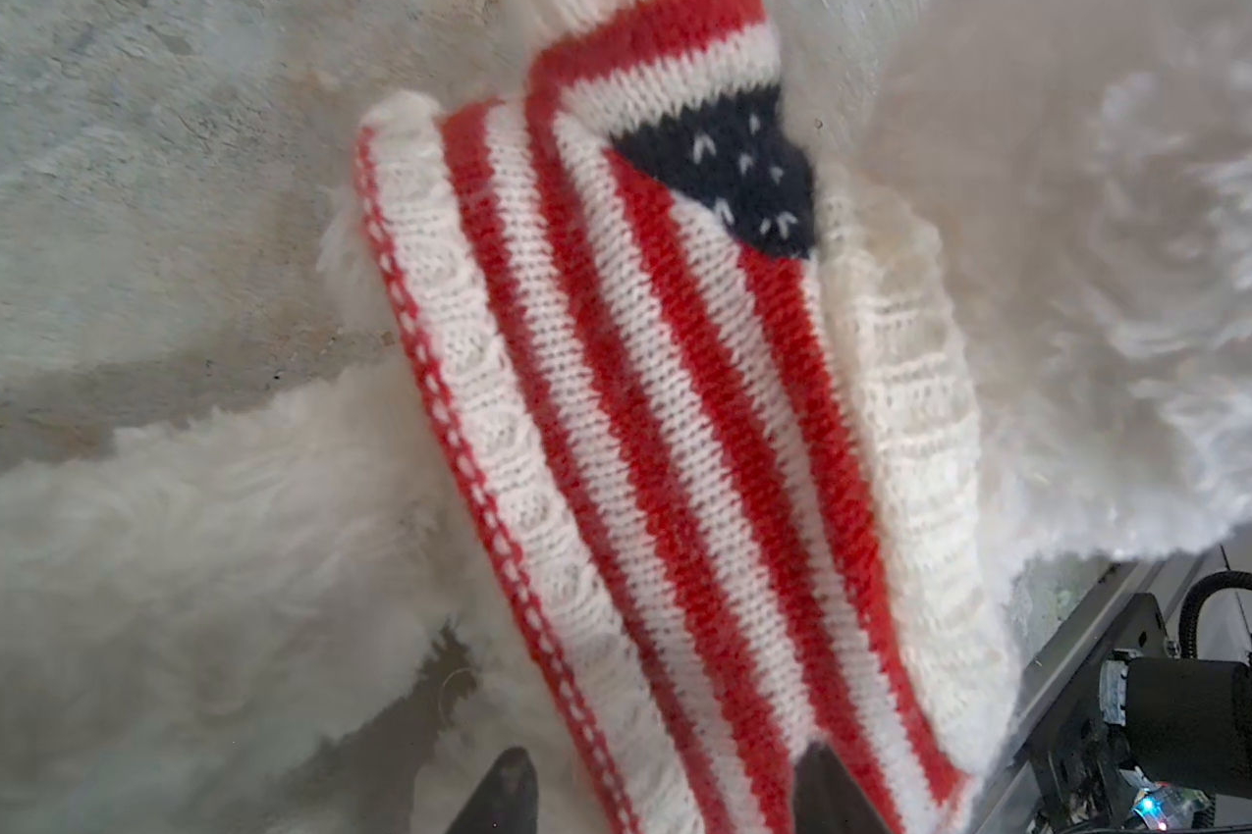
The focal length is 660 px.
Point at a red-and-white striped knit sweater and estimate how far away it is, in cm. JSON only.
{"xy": [680, 338], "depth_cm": 11.3}
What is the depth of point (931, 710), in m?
0.123
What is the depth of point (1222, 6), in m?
0.086
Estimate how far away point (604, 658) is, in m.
0.119
